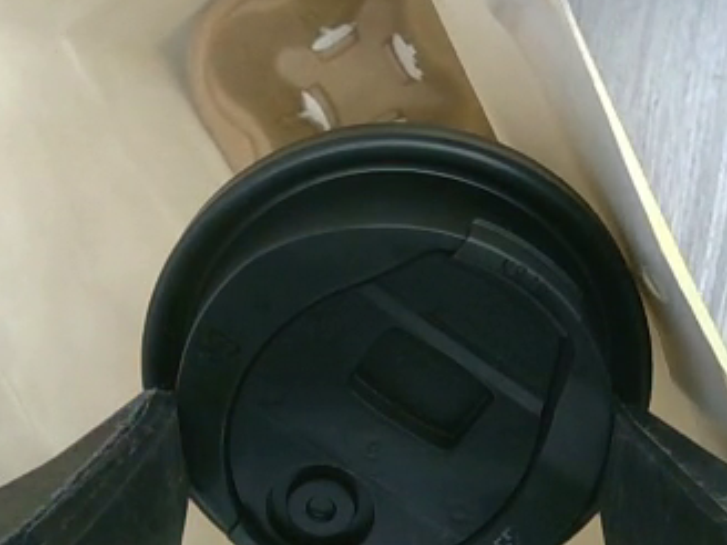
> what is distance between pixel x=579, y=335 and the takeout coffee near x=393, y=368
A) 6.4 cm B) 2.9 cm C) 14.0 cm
B
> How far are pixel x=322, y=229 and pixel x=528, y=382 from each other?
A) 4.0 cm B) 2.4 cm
A
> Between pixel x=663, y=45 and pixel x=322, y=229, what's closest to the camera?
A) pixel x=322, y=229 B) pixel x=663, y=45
A
